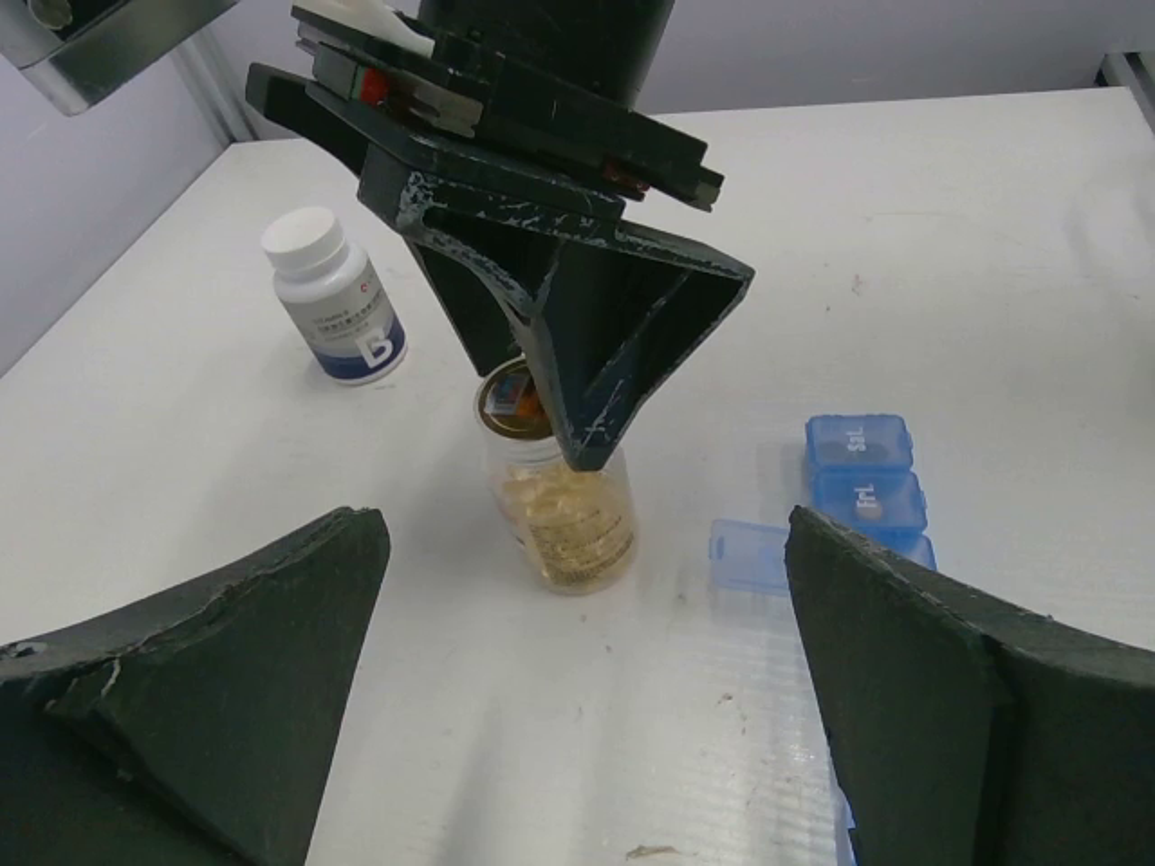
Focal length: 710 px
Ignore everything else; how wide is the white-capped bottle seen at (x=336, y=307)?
4.8 cm.

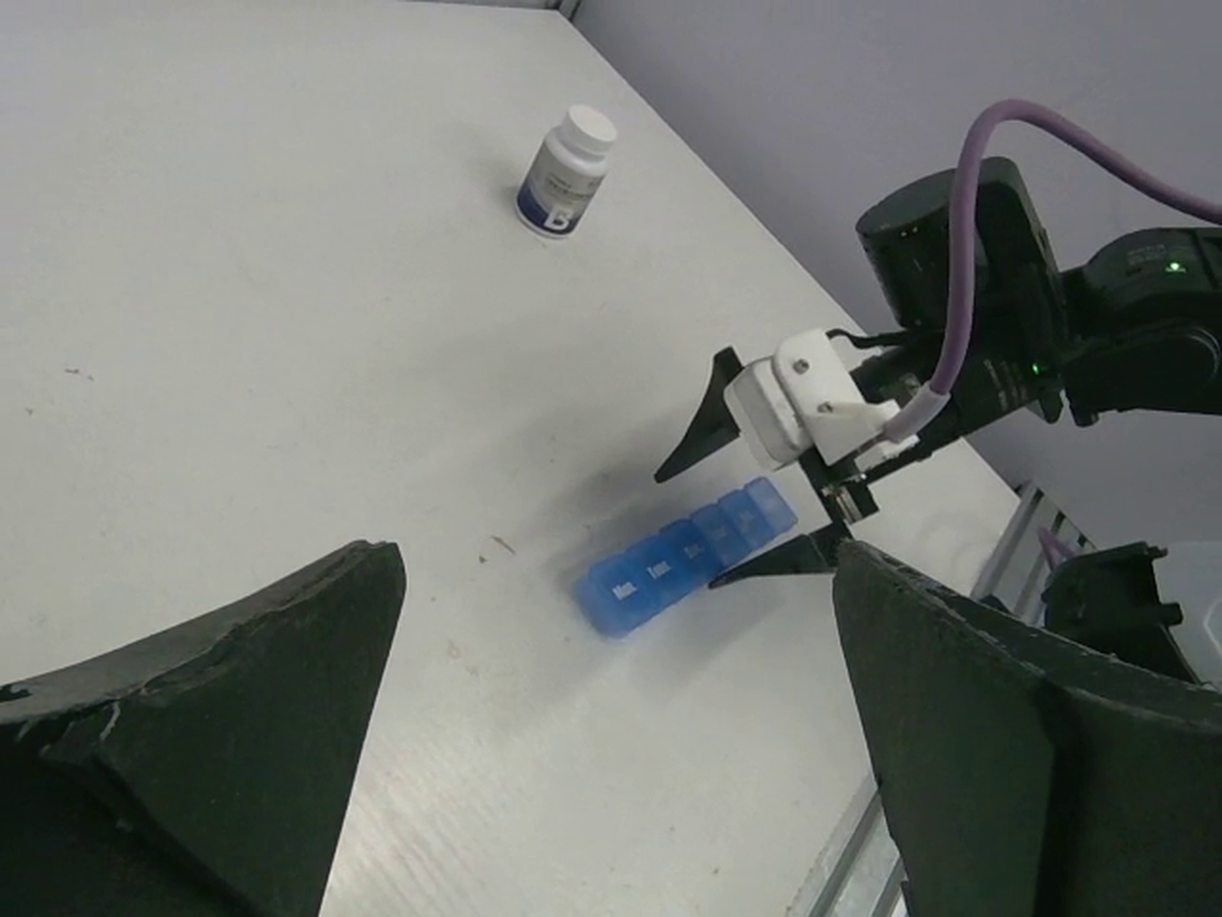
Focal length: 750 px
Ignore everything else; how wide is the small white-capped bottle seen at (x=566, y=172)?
4.8 cm.

